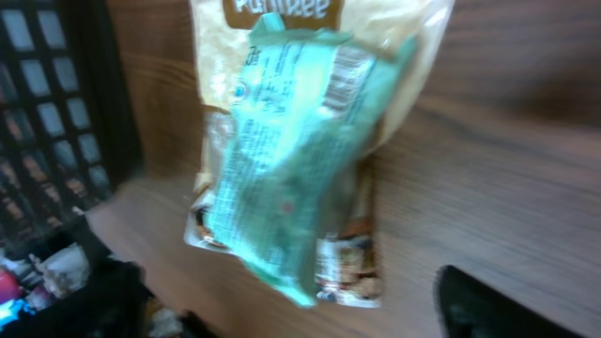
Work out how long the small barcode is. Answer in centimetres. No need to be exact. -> 3 cm
